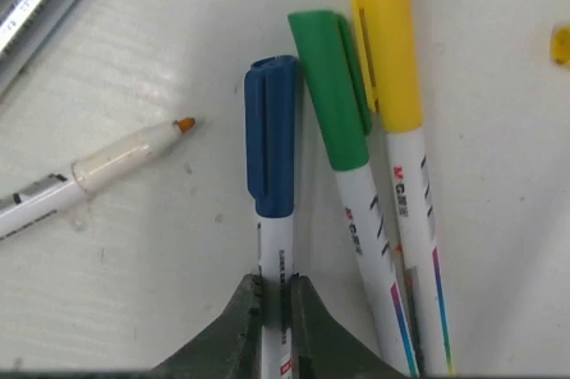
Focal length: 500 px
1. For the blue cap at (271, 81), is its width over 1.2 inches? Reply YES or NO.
NO
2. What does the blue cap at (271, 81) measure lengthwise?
1.6 inches
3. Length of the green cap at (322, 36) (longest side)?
1.6 inches
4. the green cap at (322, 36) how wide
0.6 inches
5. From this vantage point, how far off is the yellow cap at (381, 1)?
4.7 inches
